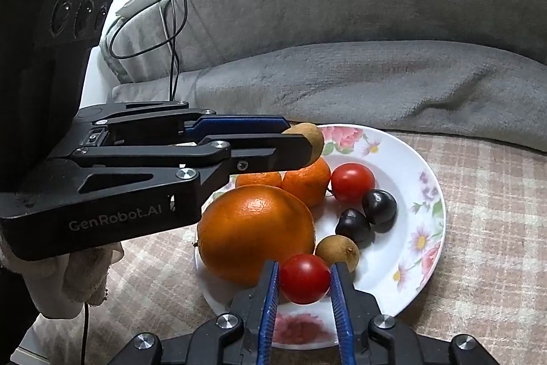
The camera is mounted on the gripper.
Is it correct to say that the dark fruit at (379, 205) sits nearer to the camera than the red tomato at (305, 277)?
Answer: no
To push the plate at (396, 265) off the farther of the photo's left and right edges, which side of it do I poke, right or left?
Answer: right
